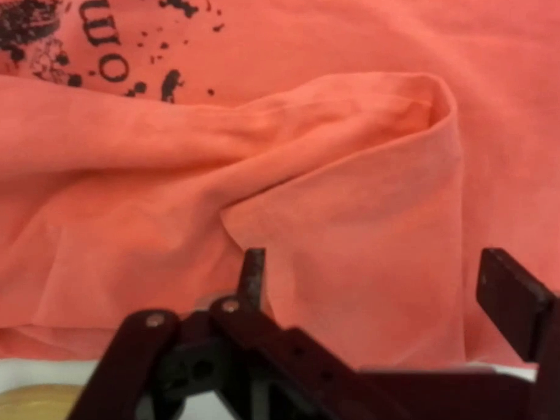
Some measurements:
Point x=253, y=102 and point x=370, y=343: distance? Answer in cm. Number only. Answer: 10.2
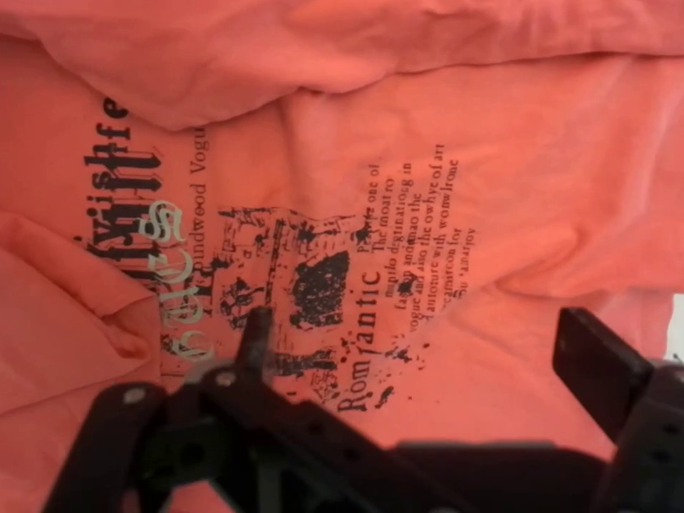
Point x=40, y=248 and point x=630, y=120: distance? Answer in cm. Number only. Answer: 33.4
